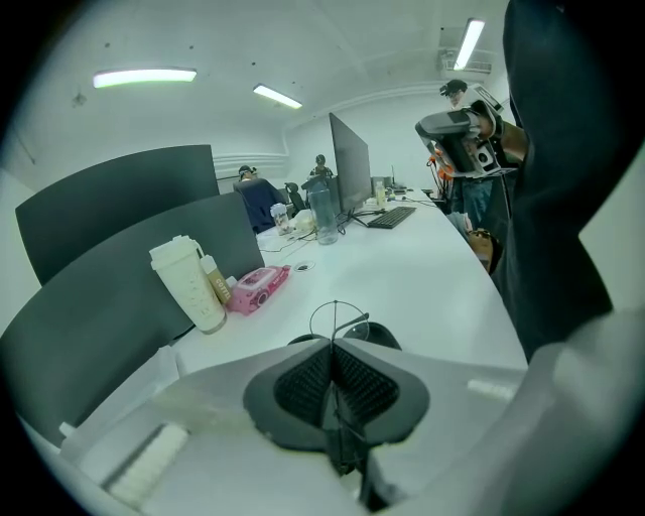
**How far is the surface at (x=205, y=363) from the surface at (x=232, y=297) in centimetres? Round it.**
About 15 centimeters.

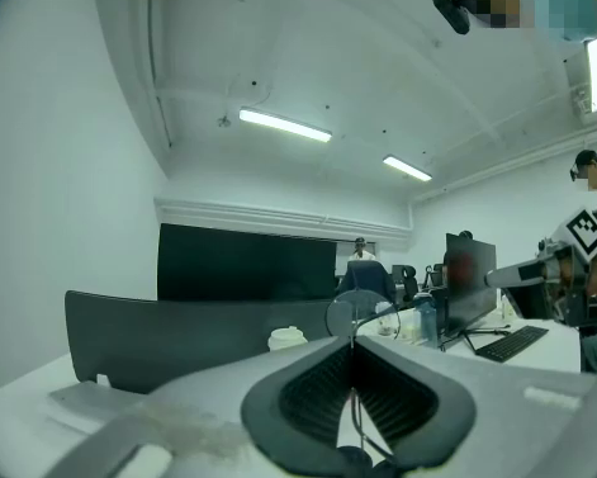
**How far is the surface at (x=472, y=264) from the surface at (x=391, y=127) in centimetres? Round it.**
About 285 centimeters.

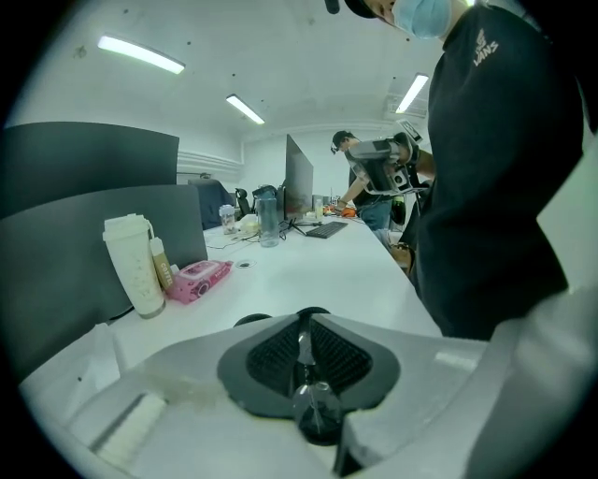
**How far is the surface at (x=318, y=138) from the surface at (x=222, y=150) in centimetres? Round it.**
About 244 centimeters.

